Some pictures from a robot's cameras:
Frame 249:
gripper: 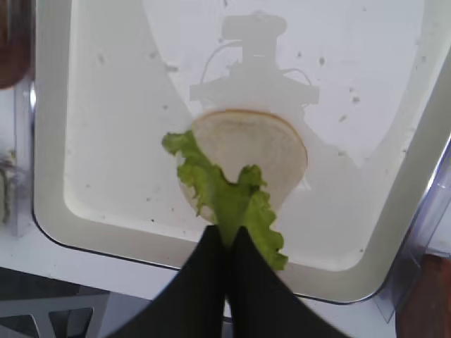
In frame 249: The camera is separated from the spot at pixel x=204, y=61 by 8.8 inches.
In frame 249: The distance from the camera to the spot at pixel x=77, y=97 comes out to 9.4 inches.
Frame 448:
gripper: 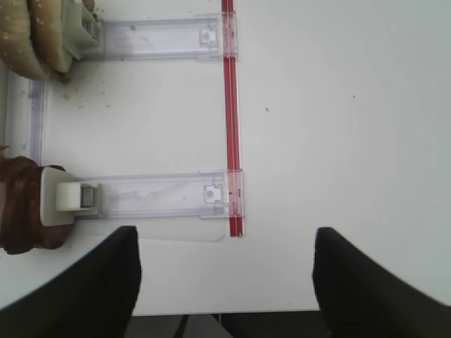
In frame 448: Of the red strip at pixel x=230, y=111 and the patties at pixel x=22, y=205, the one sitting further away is the red strip.
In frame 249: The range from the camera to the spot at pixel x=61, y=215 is 10.4 inches.
